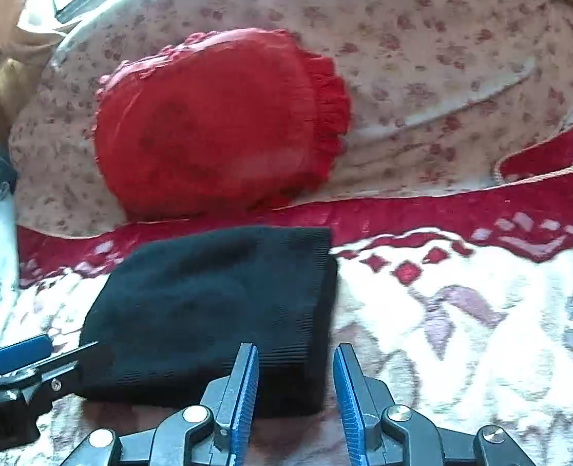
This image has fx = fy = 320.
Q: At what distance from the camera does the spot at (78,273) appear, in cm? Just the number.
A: 37.1
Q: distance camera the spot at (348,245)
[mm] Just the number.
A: 292
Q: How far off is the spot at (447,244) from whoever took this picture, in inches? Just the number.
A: 10.1
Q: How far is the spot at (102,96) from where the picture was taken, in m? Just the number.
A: 0.449
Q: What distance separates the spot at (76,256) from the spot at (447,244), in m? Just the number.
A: 0.546
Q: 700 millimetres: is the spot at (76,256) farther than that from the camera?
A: No
